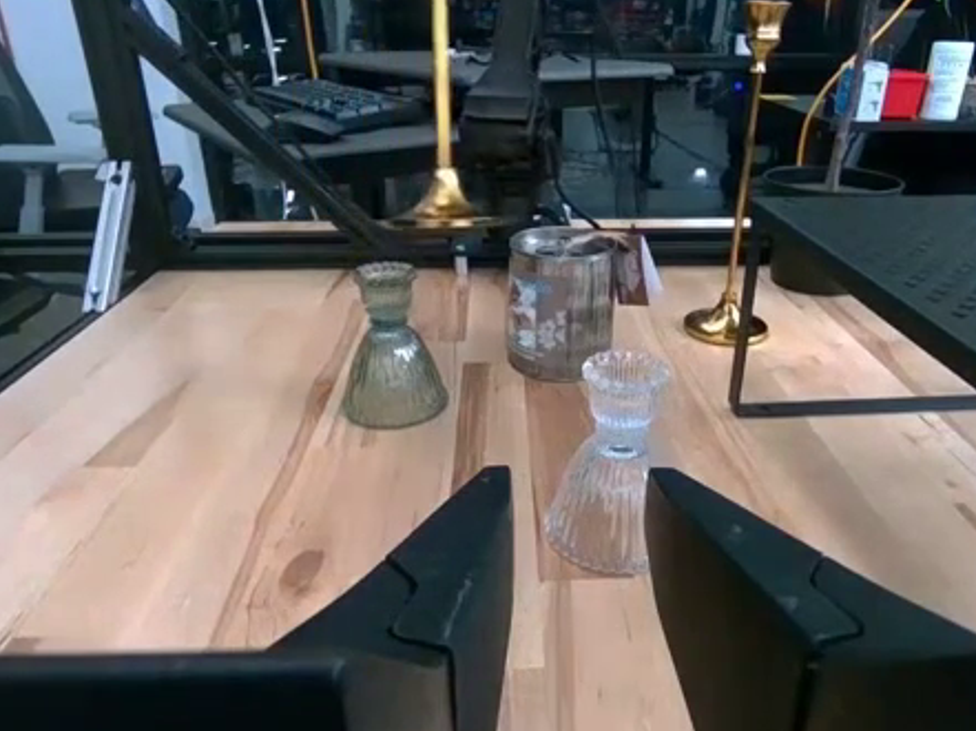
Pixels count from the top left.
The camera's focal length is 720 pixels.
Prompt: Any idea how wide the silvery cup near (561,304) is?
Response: 0.073 m

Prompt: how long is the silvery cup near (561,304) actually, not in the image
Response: 0.110 m

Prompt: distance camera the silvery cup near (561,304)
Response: 0.486 m

